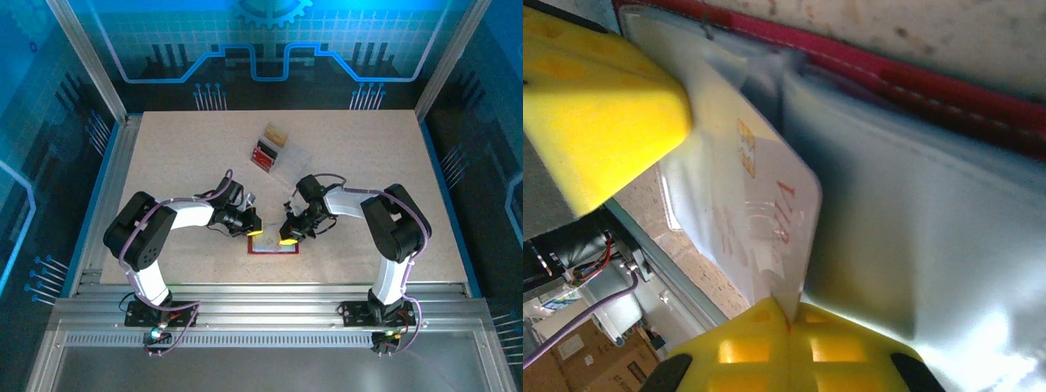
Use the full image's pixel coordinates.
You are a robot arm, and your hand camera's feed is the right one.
**Question:** Tell me the distance between the camera and the card at pixel (761, 213). [mm] Reply in plain English.
**Answer:** Approximately 73 millimeters.

**Question:** From the camera, how far is the point at (676, 207) (mm)? Reply in plain English.
**Answer:** That's 130 millimeters.

**Question:** At what distance from the camera does the point at (616, 88) appear (mm)? Reply in plain English.
**Answer:** Its depth is about 74 millimeters.

**Question:** the depth at the point at (955, 32) (mm)? Reply in plain English.
**Answer:** 45 millimeters, roughly.

